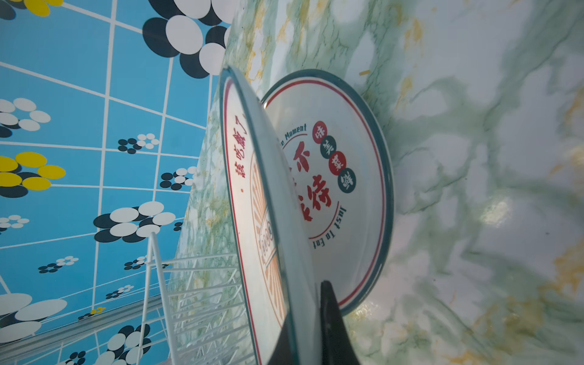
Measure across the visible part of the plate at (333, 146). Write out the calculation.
True span ≈ 15.5 cm
Opposite edges: (308, 69), (372, 286)
Apparent span = √((372 - 308)² + (286 - 69)²) = 226 px
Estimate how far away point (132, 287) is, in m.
0.732
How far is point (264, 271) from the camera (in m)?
0.158
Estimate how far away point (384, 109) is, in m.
0.153
